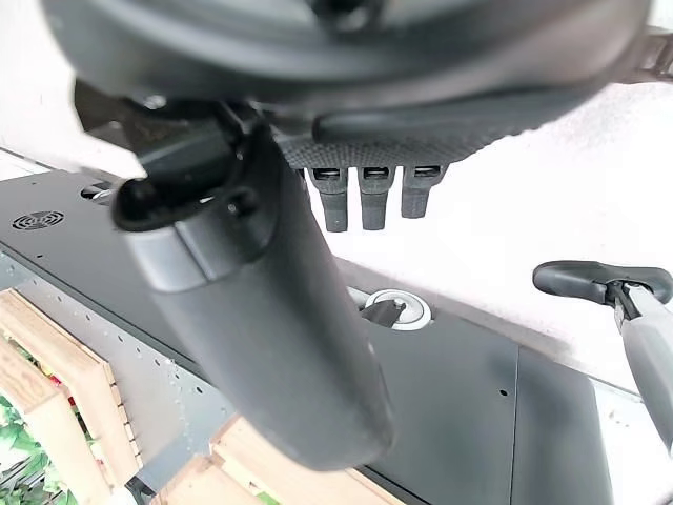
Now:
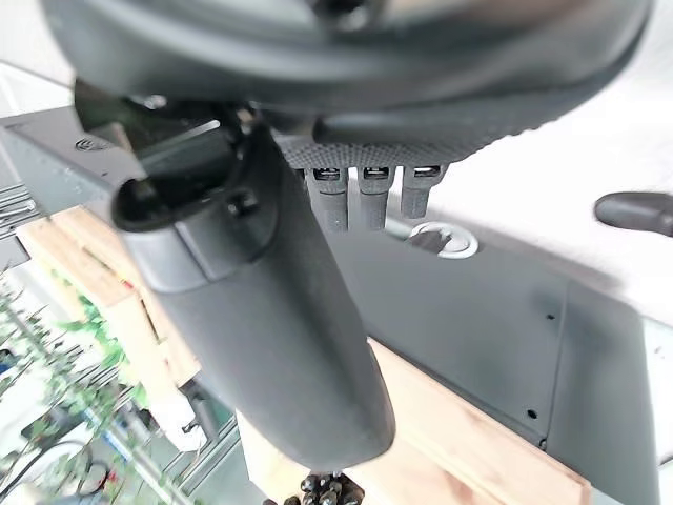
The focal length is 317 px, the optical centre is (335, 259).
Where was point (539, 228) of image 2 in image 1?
[486, 296]
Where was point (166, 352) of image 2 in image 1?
[100, 453]
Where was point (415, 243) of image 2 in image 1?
[370, 316]
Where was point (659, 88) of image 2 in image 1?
[573, 172]
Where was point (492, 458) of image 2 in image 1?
out of view
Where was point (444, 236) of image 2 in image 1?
[398, 305]
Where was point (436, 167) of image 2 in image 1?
on the gripper
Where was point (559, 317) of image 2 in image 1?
[513, 386]
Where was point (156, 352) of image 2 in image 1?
[87, 455]
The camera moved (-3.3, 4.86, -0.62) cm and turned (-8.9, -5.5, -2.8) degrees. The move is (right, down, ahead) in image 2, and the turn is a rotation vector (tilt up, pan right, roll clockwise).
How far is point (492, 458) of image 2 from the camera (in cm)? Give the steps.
Match in image 1: out of view, so can't triangulate
Depth by eye ≈ 33.7 cm
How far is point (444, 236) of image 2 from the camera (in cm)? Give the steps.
Match in image 1: (398, 305)
Lens distortion: small
Without the rotation = (398, 305) rotated by (8.9, 5.5, 2.8) degrees = (428, 260)
Disparity in y = 260 - 236 = 24 px
Pixels from centre = 260 - 259 = 1 px
Depth = (focal length × move down - pixels from centre × move ahead) / disparity = (317 × 4.86 - 1 × (-0.62)) / 24 = (1540.62 - (-0.62)) / 24 = 1541.24 / 24 = 64.2 cm
